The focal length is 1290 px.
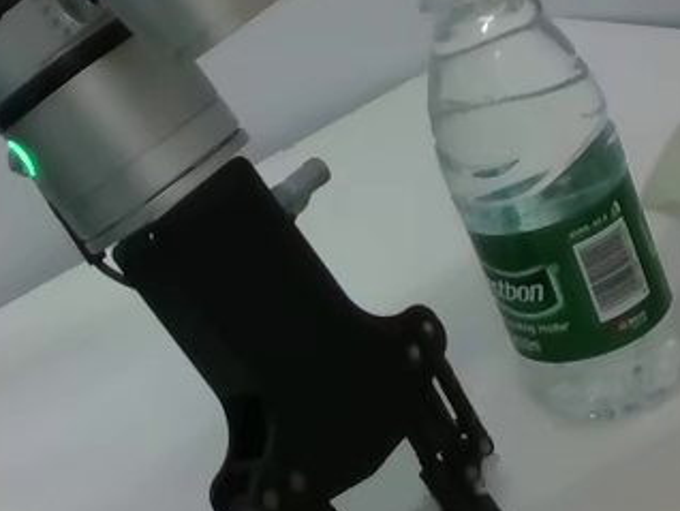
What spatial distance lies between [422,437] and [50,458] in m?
0.282

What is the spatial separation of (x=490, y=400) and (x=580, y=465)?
0.214ft

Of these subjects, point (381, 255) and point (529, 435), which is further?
point (381, 255)

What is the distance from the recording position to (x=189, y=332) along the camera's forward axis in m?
0.352

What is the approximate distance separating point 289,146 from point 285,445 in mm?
570

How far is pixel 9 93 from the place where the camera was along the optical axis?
331 millimetres

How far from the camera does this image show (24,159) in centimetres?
34.4

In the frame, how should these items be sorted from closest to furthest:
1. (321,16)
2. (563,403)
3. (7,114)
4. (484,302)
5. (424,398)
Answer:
(7,114) → (424,398) → (563,403) → (484,302) → (321,16)

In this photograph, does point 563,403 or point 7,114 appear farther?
point 563,403

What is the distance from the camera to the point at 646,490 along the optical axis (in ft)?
1.381

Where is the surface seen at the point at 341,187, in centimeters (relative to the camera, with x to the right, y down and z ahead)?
(0.1, -4.2, 78.5)

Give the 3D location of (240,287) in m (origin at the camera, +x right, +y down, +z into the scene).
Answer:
(-0.027, 0.009, 0.346)

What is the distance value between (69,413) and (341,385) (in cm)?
32.5

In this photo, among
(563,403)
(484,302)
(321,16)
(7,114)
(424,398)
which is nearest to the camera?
(7,114)

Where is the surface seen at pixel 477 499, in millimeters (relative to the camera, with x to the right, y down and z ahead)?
(43, 76, 404)

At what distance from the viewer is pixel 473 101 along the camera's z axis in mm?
425

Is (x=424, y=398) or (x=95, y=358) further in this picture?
(x=95, y=358)

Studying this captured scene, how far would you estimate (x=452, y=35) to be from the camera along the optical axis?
42.3 cm

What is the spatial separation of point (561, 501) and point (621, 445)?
1.23 inches

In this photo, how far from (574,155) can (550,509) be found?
11.7 cm

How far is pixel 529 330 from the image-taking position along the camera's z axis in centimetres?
45.4

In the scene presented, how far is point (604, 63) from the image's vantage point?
2.584ft

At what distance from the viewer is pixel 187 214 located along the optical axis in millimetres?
339
